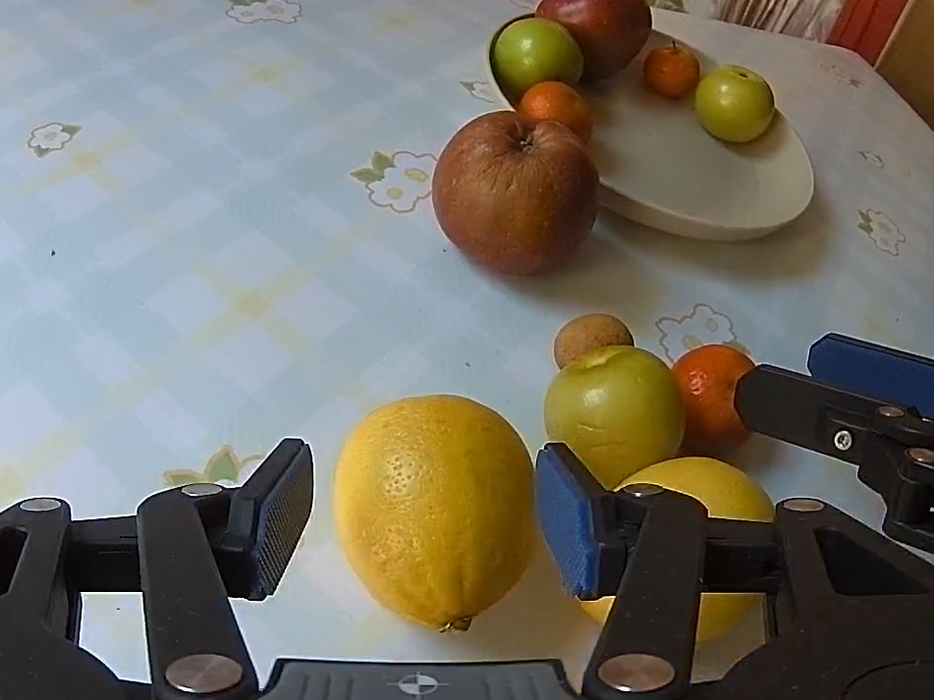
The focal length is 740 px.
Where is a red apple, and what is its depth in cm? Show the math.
Position in the image: (513, 180)
Endpoints: (434, 173), (595, 215)
Span in the image = sqrt((595 - 434)^2 + (215 - 173)^2) = 166 px
True span ≈ 6.4 cm
Distance = focal length * true span / span in the image = 740 * 6.4 / 166 = 28.5 cm
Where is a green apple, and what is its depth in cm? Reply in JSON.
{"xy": [731, 99], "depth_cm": 38.7}
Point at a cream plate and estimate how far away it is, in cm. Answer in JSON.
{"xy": [666, 170], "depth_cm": 37.3}
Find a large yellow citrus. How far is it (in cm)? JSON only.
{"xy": [436, 529], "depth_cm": 15.1}
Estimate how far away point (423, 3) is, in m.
0.454
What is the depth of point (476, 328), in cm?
27.8
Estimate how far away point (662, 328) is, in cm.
29.9
